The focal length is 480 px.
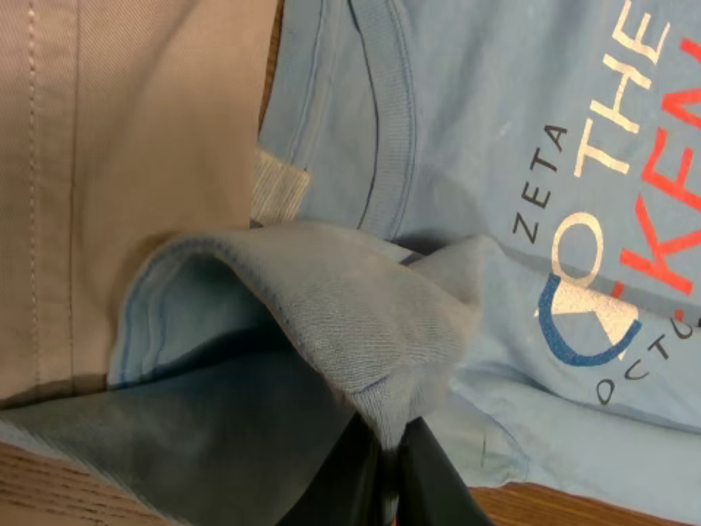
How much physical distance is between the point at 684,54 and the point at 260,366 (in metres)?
0.246

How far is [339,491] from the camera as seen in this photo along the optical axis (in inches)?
2.43

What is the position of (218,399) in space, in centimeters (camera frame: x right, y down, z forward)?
(-4.1, 4.2, 15.1)

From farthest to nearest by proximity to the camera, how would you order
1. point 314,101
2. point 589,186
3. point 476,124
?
point 589,186, point 476,124, point 314,101

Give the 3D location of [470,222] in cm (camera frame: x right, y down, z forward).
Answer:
(4.8, -1.6, 18.7)

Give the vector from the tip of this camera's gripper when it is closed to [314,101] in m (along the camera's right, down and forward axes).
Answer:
(-0.019, -0.089, 0.069)

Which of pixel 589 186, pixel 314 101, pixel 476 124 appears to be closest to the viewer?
pixel 314 101

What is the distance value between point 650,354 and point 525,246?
0.094m

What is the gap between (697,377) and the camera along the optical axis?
0.769ft

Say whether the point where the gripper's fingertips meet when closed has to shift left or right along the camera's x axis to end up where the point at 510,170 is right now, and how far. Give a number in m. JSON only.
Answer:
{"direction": "right", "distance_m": 0.059}

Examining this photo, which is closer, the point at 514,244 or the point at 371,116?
the point at 371,116

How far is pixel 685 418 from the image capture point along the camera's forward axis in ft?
0.770

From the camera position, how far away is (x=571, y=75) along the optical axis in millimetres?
199

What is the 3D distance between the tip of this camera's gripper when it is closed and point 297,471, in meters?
0.069

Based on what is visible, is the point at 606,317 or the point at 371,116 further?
the point at 606,317

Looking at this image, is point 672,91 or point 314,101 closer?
point 314,101

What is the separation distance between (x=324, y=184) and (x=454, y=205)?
5.2cm

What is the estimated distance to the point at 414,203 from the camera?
0.179m

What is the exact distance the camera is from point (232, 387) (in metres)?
0.152

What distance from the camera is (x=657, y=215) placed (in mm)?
221

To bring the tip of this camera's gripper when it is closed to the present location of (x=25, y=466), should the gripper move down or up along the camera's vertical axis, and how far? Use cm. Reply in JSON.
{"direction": "down", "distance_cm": 4.1}

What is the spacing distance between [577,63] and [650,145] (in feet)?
0.190

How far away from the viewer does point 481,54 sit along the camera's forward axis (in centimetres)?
18.4

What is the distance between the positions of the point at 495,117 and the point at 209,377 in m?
0.144

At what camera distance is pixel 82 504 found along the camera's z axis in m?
0.188

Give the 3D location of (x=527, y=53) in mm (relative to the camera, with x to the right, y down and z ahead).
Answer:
(74, -87, 191)

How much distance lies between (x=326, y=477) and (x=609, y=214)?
19.8cm
